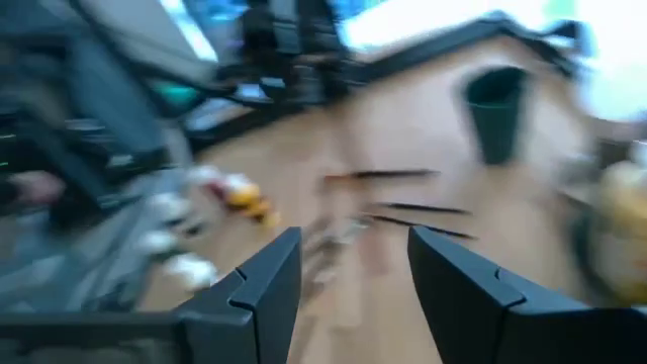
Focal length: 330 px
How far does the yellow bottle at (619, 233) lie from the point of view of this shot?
Somewhere near 21cm.
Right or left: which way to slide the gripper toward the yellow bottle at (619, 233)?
Confirmed: right.
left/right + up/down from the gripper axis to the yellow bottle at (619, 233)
Move 18cm right and 5cm down.
